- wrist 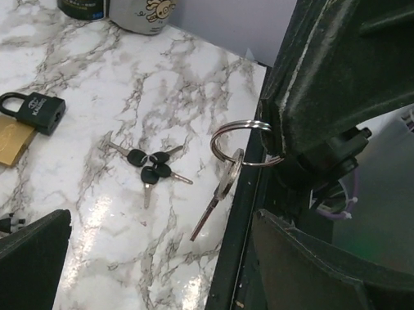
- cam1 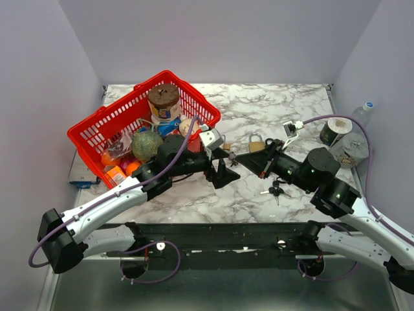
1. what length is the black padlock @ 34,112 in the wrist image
roughly 0.088 meters
